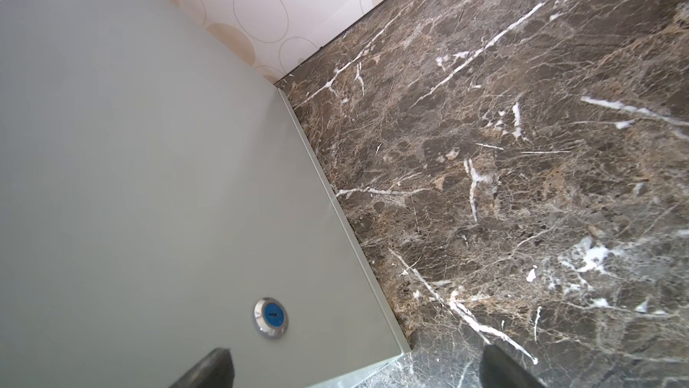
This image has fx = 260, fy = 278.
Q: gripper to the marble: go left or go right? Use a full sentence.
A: Compared with the jaws, the marble is off to the right.
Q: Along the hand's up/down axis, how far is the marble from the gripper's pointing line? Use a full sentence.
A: In the tool frame, the up-or-down offset from the tool line to the marble is 2in up.
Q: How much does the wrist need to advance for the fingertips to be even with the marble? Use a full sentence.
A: The marble lies ahead of the gripper tips, along the gripper axis, by 9in.
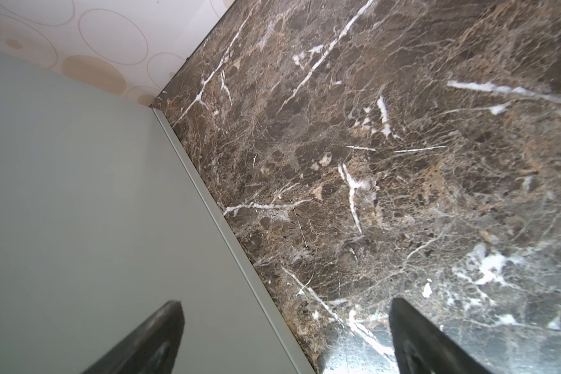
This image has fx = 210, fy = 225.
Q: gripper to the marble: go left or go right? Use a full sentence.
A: Compared with the jaws, the marble is off to the right.
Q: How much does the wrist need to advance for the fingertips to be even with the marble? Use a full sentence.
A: The marble lies ahead of the gripper tips, along the gripper axis, by 6in.
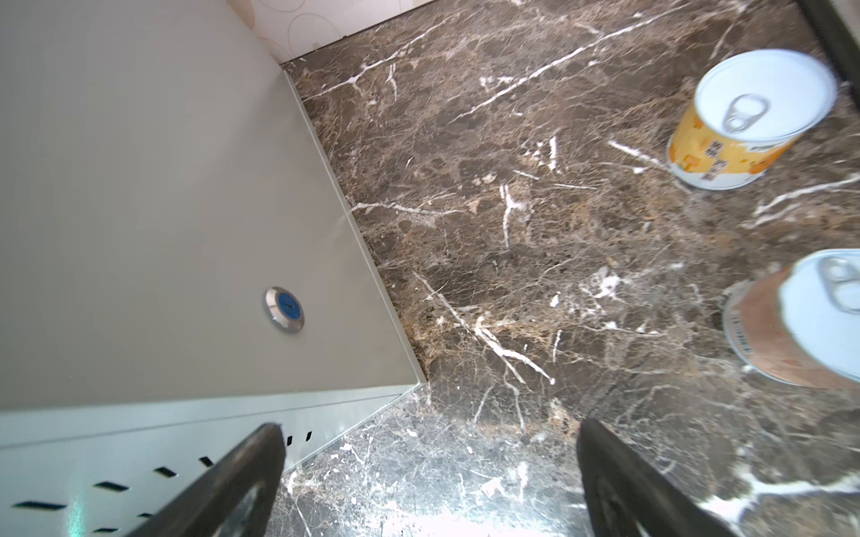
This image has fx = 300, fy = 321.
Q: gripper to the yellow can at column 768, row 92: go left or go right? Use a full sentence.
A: Compared with the jaws, the yellow can is off to the right.
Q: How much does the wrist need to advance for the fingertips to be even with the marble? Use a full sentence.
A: The marble lies ahead of the gripper tips, along the gripper axis, by 13in.
